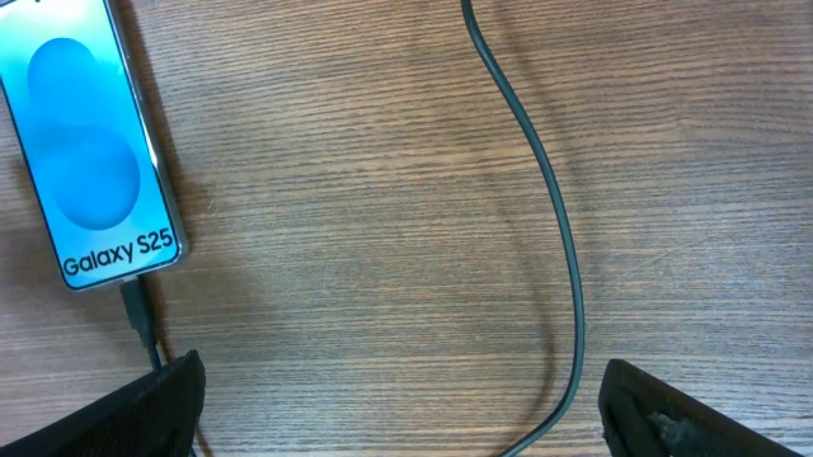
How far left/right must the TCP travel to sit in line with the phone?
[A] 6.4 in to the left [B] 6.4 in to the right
A
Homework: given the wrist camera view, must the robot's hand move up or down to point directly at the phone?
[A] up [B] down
A
